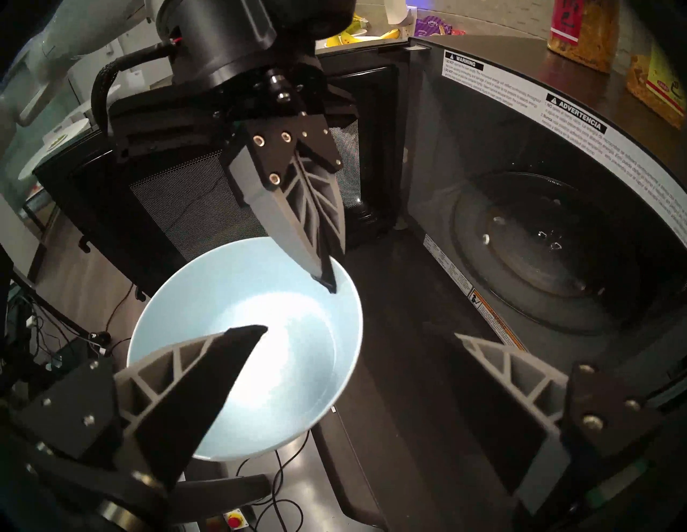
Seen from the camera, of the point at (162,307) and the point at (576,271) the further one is the point at (576,271).
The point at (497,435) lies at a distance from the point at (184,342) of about 98 mm.
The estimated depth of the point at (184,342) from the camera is 81 mm.
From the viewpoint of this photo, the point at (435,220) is 435 mm away.
